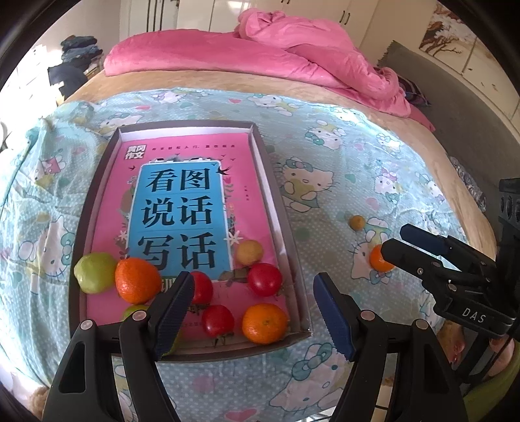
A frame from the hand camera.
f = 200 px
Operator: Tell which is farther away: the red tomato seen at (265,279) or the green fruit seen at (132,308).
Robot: red tomato
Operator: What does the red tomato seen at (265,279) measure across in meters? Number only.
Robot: 0.032
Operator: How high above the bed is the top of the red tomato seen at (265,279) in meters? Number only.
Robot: 0.030
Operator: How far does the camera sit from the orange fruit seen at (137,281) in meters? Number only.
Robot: 0.137
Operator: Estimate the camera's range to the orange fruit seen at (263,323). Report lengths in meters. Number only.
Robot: 0.147
